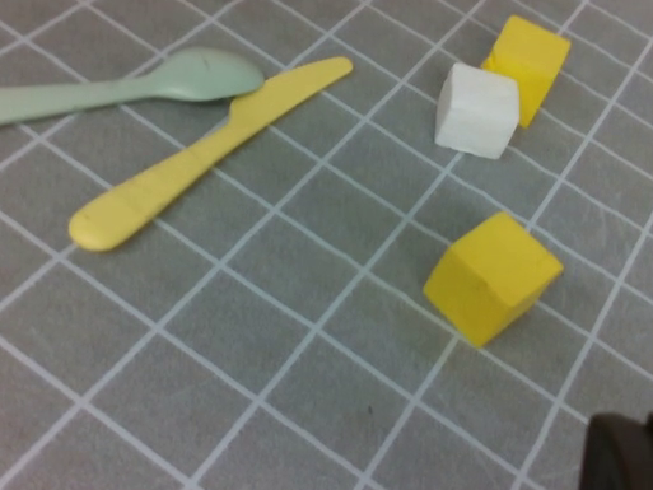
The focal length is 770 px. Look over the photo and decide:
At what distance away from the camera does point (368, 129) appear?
387 millimetres

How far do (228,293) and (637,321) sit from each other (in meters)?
0.187

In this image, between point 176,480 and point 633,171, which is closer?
point 176,480

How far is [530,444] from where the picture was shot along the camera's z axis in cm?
30.5

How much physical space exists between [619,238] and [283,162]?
6.68 inches

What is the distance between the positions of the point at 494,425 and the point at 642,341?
0.090 m

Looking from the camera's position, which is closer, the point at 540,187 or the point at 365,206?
the point at 365,206

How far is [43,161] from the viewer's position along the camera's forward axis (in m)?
0.331

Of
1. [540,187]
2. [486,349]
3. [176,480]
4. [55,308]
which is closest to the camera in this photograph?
[176,480]

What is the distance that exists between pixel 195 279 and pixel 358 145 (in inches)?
4.44

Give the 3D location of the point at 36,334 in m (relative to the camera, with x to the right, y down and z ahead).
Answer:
(-0.107, 0.033, 0.286)

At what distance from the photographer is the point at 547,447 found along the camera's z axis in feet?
1.004

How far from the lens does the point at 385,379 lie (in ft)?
1.008

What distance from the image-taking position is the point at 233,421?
283mm

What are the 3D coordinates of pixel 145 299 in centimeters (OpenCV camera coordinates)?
(-7.1, 2.2, 30.4)

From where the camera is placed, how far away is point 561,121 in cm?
42.3

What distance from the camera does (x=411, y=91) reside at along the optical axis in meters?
0.410

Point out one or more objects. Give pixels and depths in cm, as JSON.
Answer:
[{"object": "yellow cube", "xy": [493, 279], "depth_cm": 30.3}]
